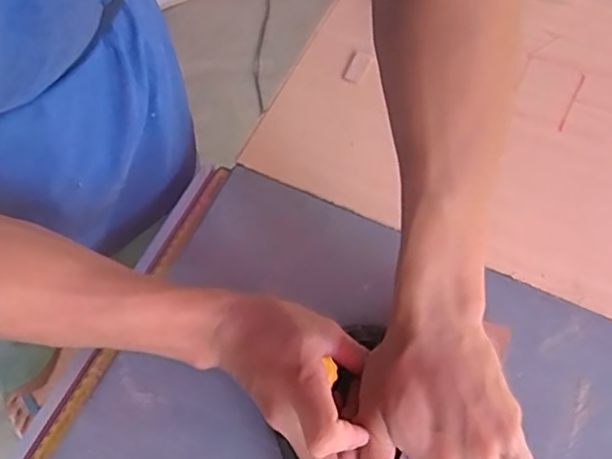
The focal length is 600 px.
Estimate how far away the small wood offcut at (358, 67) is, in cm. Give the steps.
Endpoints: (364, 52), (348, 83)
True size ≈ 3.7 cm
Size in pixels = √((364 − 348)² + (83 − 52)²) = 35 px
Depth = focal length × true size / size in pixels = 600 × 3.7 / 35 = 63.4 cm
